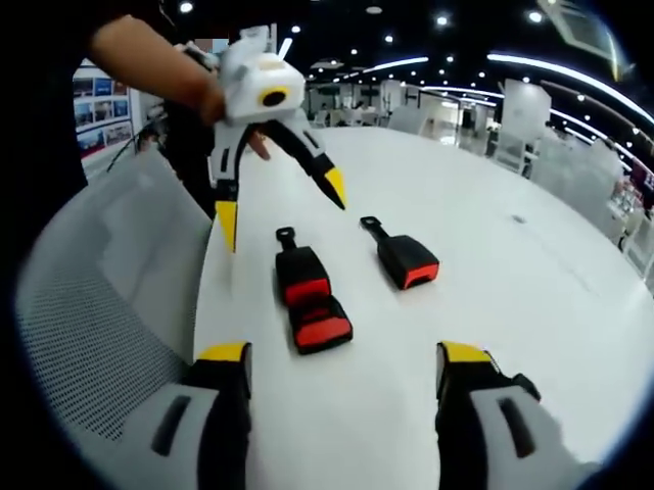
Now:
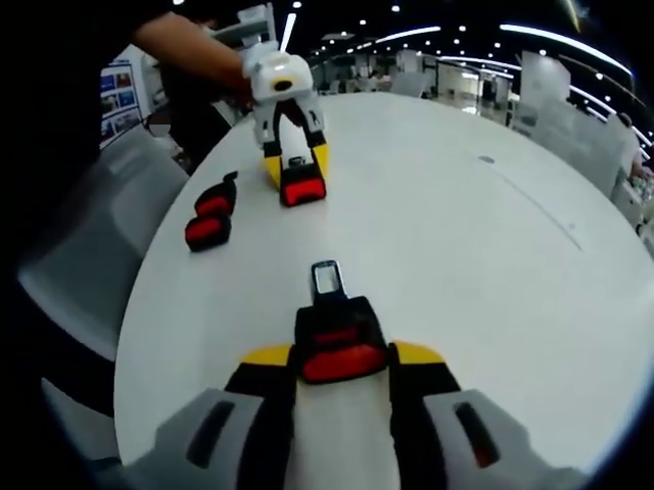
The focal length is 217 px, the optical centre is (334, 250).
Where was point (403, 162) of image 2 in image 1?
[464, 229]
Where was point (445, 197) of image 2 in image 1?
[509, 267]
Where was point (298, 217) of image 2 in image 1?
[417, 302]
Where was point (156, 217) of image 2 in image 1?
[184, 277]
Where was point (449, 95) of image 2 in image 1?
[428, 124]
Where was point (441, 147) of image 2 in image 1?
[479, 206]
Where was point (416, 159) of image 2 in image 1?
[471, 224]
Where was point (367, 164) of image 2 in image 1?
[438, 231]
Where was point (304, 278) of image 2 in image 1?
hidden
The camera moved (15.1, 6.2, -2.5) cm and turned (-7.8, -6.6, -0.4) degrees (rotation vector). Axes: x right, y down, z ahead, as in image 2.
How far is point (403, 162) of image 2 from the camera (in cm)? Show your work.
In image 1: (464, 229)
Lens distortion: too large to triangulate
Estimated depth ≈ 31.1 cm
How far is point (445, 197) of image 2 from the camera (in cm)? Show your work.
In image 1: (509, 267)
Lens distortion: too large to triangulate
Estimated depth ≈ 23.8 cm
